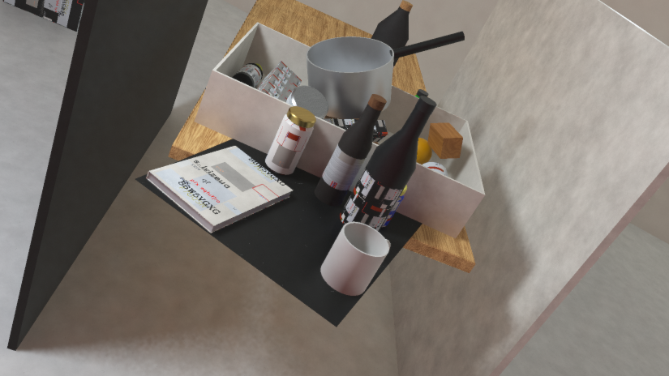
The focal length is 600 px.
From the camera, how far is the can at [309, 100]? Approximately 1.23 m.
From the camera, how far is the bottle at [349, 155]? Approximately 1.11 m.
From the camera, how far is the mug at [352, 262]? Approximately 0.94 m.
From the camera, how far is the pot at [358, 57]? Approximately 1.47 m.
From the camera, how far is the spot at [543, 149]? Approximately 1.54 m.
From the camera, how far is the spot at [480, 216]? Approximately 1.74 m.
